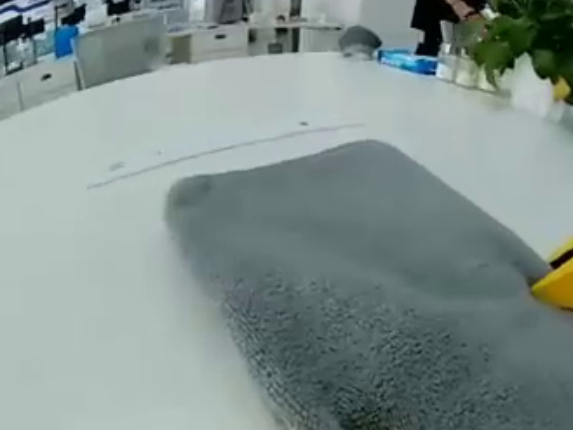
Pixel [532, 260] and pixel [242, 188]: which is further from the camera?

Pixel [242, 188].

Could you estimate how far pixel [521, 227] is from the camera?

Roughly 23.7 centimetres.

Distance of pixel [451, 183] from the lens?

Roughly 28.8 centimetres.

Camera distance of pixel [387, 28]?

Roughly 290.5 centimetres.

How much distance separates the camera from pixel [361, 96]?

Roughly 53.4 centimetres.

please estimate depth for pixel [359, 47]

Roughly 90.7 centimetres.

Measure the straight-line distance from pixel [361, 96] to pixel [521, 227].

Roughly 35.7 centimetres.

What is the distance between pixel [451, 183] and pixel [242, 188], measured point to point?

Roughly 17.7 centimetres.

